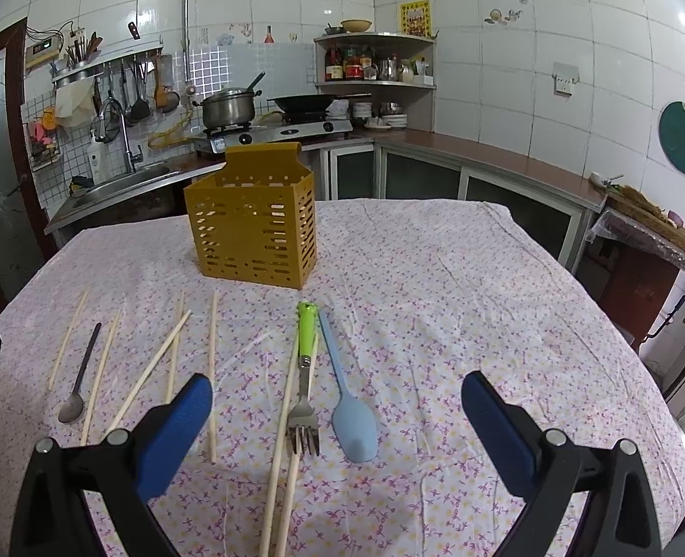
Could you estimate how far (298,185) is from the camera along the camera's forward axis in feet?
1.055

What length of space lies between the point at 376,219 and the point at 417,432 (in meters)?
0.402

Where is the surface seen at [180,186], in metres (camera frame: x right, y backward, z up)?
(-0.662, -1.074, 0.380)

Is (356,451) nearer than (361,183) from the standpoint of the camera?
Yes

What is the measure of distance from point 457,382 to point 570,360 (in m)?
0.147

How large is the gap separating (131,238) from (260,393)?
485mm

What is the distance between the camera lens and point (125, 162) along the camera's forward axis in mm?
1096

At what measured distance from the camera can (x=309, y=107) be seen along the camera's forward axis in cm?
132.7

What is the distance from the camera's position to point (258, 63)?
137.8 cm

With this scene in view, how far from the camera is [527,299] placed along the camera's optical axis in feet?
1.132

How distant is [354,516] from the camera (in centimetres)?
15.8

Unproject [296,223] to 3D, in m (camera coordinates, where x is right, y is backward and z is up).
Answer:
(-0.051, -0.332, 0.061)

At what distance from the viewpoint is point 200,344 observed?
11.54 inches

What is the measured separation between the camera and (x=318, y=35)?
58.59 inches

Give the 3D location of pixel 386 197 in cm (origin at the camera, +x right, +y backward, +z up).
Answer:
(23.6, -157.7, 43.7)

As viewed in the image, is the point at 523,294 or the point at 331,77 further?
the point at 331,77

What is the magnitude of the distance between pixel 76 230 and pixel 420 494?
126.7 cm

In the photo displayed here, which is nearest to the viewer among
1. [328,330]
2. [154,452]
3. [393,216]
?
[154,452]

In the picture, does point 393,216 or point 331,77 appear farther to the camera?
point 331,77

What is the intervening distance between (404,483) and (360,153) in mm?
1471

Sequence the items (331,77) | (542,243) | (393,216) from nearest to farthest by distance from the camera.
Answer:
(393,216) < (542,243) < (331,77)

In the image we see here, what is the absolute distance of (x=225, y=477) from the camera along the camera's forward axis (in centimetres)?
17.8

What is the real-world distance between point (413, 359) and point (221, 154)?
1.191 meters
